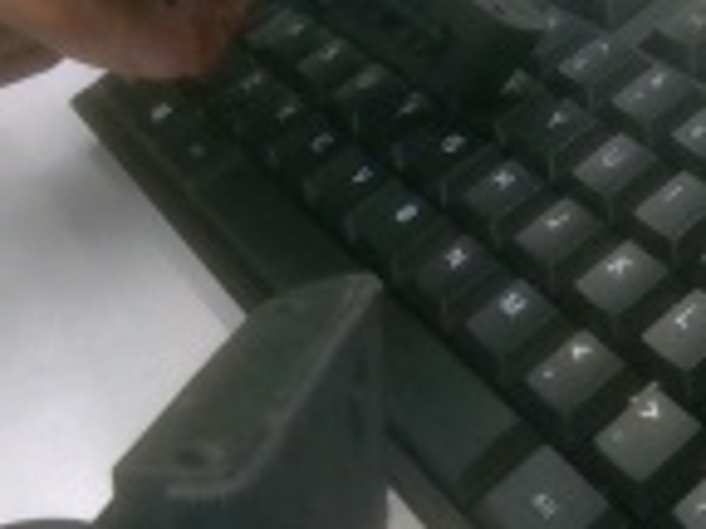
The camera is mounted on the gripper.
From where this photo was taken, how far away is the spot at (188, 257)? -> 10.9 inches.
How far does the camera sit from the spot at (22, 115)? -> 13.9 inches.
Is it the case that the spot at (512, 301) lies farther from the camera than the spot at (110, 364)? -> No.
